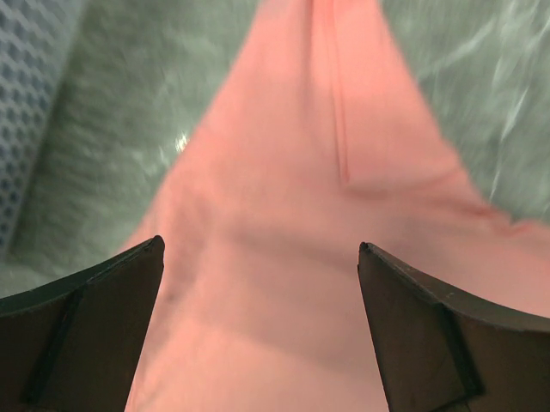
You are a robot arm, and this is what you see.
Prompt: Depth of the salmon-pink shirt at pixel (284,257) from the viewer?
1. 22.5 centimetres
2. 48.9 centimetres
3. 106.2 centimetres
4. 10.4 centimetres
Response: 1.

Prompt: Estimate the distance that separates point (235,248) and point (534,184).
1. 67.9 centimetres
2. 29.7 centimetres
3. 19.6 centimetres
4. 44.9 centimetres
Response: 3.

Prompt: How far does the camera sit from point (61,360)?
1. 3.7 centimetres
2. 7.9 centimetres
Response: 2.

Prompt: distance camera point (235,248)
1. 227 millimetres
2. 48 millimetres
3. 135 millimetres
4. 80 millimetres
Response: 1.

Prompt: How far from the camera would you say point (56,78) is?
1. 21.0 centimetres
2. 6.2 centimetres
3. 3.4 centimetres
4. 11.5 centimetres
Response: 1.

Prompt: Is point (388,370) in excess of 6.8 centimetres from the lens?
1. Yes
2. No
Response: 1.

